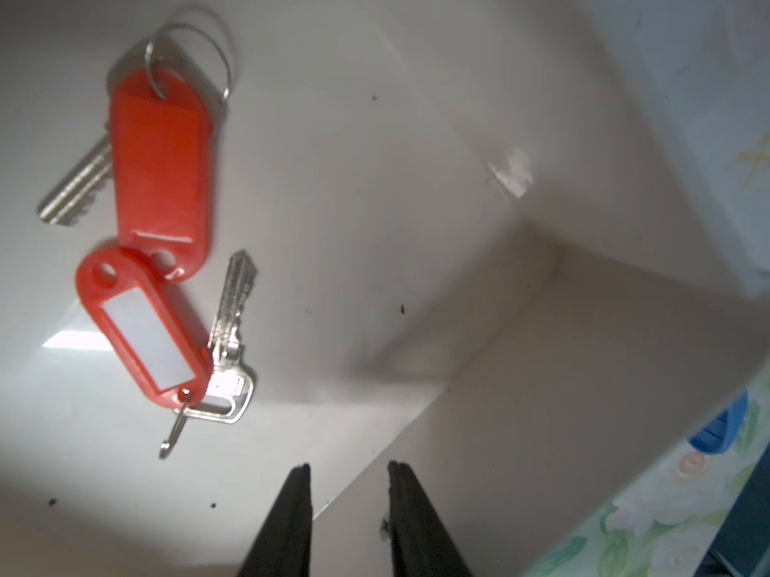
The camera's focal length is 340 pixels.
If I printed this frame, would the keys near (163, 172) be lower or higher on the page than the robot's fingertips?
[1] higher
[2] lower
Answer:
1
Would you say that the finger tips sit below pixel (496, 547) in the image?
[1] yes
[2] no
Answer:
2
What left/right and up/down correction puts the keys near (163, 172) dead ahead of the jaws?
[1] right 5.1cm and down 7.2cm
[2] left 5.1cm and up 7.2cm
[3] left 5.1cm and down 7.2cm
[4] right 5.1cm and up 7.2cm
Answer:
2
